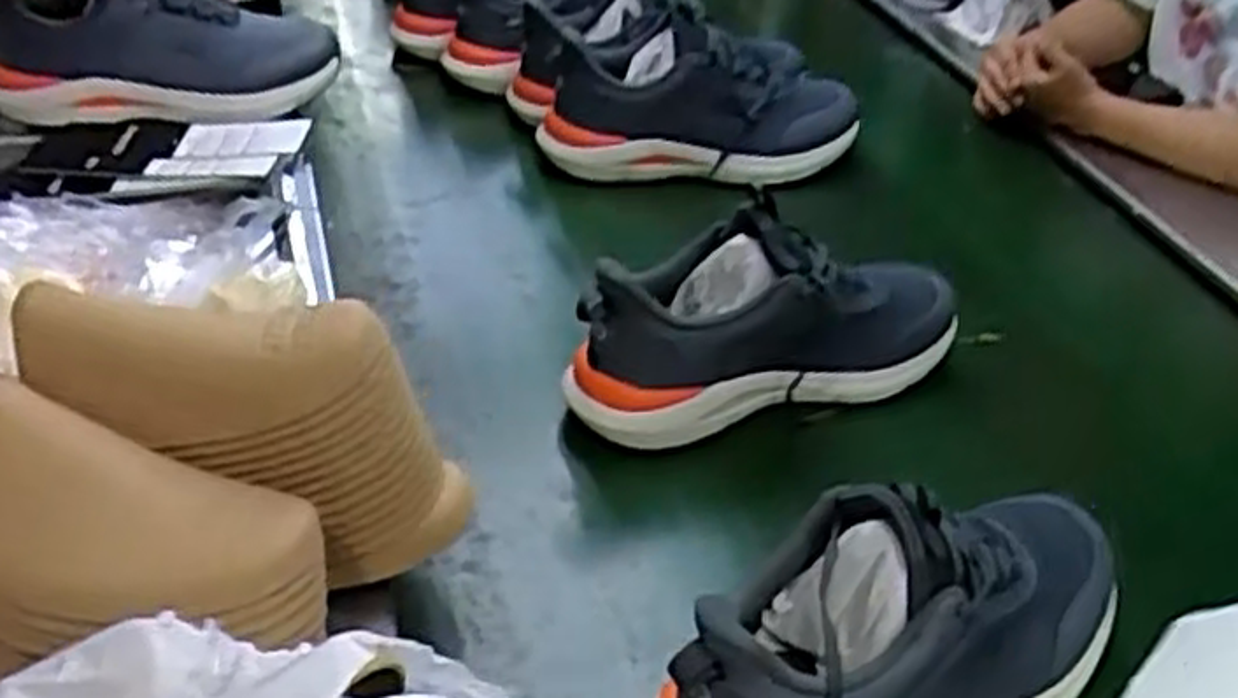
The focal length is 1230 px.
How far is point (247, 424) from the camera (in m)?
0.625
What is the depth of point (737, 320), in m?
0.875
